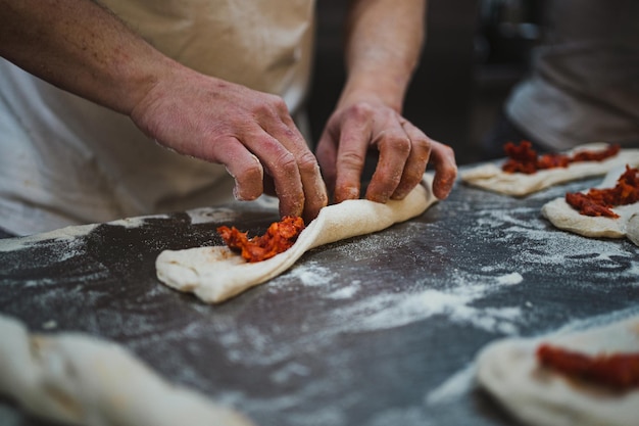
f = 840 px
the red chorizo filling near (548, 160) observed depth: 40.3 in
d(the dough near (323, 230), the point at (592, 363)): 10.9 in
spatial distance the point at (41, 208) to the red chorizo filling near (548, 160): 23.4 in
